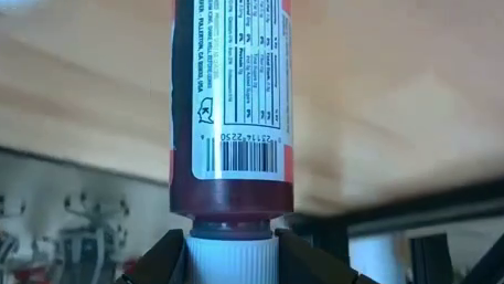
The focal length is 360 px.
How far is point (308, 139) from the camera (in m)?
0.249
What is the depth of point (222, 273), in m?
0.086
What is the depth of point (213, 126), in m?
0.086
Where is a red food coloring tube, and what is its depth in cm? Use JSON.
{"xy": [228, 114], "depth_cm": 8.5}
